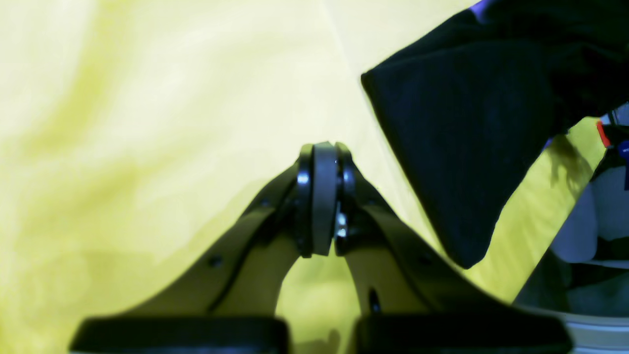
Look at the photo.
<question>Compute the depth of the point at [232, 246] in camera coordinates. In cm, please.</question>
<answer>Its depth is about 7.0 cm.</answer>
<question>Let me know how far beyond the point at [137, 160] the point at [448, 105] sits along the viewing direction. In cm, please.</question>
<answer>Depth difference is 13.4 cm.</answer>
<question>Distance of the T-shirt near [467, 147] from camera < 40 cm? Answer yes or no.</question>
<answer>yes</answer>
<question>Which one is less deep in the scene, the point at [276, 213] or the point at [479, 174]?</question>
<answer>Should be the point at [276, 213].</answer>
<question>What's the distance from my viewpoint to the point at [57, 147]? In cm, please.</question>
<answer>That's 11.4 cm.</answer>
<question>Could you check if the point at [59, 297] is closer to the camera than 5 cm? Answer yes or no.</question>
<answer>no</answer>
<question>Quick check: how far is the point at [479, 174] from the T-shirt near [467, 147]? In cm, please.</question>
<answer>I get 3.0 cm.</answer>
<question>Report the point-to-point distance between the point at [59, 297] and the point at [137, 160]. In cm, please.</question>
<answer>Around 6.5 cm, point to point.</answer>
